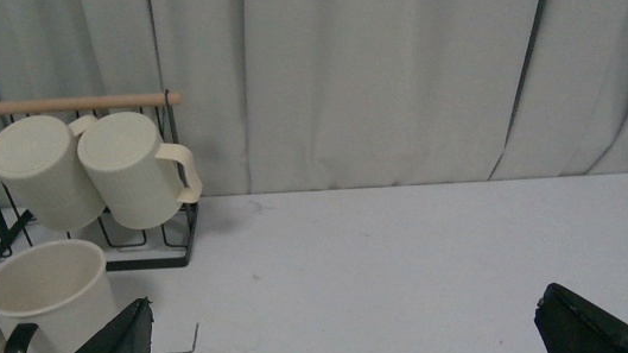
The real-world width of the cup @ (125,156) is close to 3.4 inches.
The camera depth at the cup @ (125,156) is 16.6 inches.
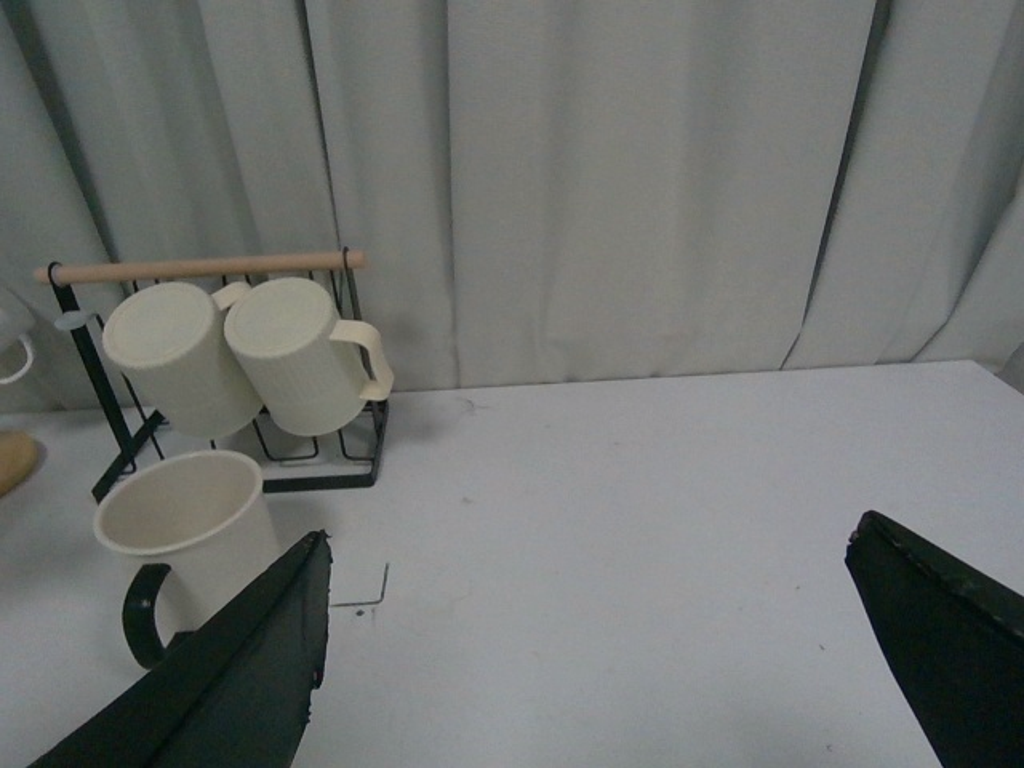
The camera depth at the cup @ (296,351) is 16.3 inches.
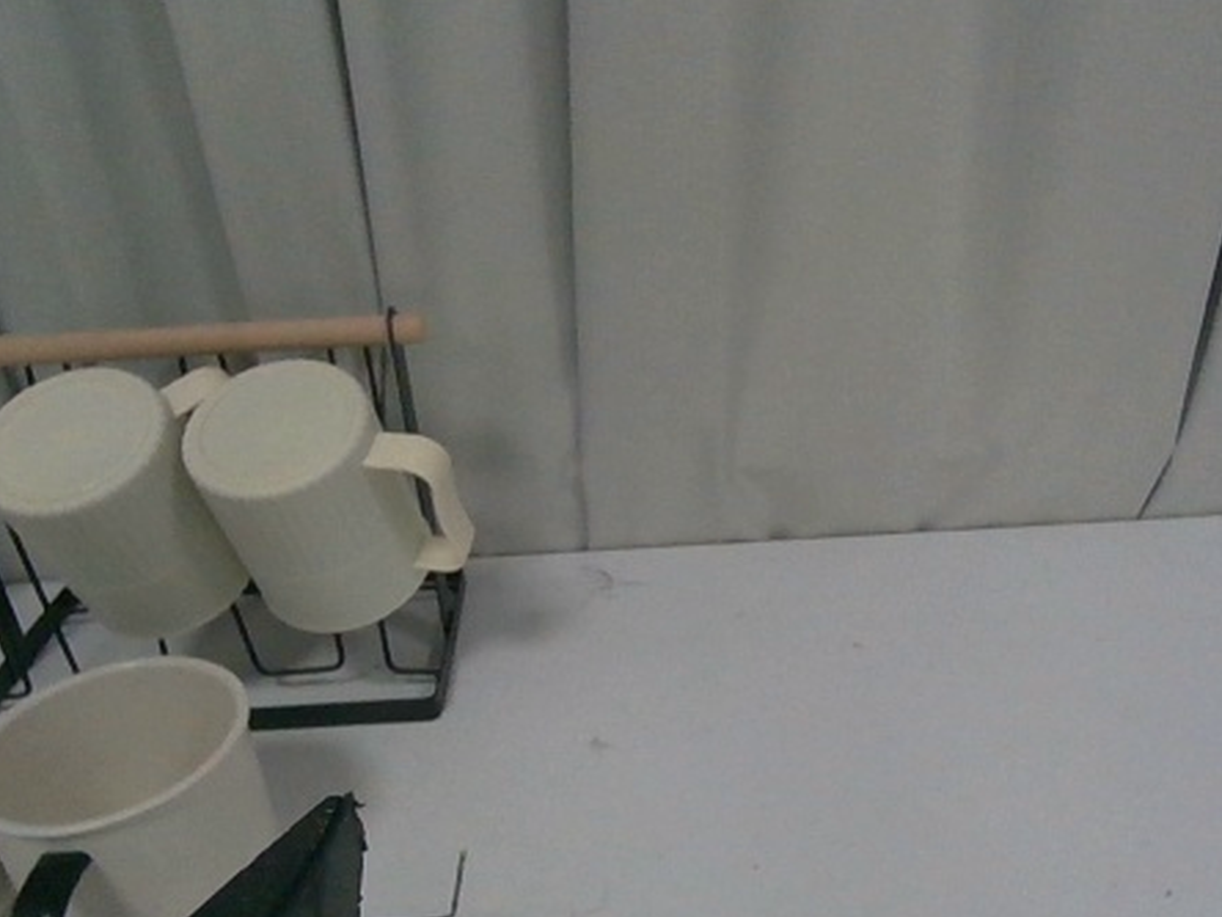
The camera depth at the cup @ (312,499) is 16.6 inches.
